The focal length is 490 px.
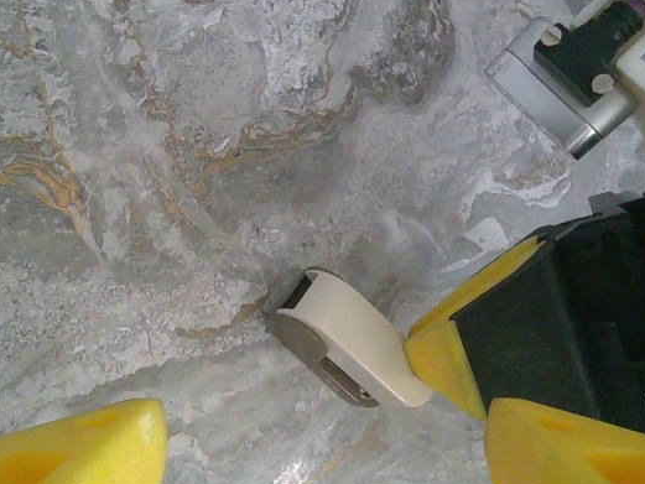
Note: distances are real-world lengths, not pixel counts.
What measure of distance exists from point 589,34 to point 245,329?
0.491ft

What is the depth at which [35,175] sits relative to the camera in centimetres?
16.1

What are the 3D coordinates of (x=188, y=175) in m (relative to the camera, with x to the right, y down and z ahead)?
(-0.052, -0.026, 0.190)

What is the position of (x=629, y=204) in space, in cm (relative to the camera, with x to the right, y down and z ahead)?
(9.4, -1.1, 14.8)

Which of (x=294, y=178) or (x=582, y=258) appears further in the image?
(x=294, y=178)

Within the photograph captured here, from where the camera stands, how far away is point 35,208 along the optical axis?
159mm

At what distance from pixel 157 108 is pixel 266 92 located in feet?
0.166

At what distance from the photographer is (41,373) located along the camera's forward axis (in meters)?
0.151

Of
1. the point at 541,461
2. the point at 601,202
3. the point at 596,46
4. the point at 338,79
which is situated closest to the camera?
the point at 541,461

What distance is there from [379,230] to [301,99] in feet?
0.236

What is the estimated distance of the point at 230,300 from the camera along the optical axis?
189 mm

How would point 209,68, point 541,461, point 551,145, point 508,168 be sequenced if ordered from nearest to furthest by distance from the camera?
point 541,461 < point 209,68 < point 508,168 < point 551,145

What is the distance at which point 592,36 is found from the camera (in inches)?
5.23

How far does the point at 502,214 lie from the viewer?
288mm

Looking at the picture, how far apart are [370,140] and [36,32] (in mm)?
148

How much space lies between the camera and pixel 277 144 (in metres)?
0.215

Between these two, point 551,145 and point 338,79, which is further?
point 551,145

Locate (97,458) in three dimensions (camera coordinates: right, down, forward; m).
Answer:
(-0.032, 0.030, 0.067)

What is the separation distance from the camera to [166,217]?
0.597 feet

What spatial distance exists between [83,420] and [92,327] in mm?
90

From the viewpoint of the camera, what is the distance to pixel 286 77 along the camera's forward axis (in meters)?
0.224

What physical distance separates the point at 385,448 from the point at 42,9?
22.1 centimetres

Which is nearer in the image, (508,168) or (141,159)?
(141,159)
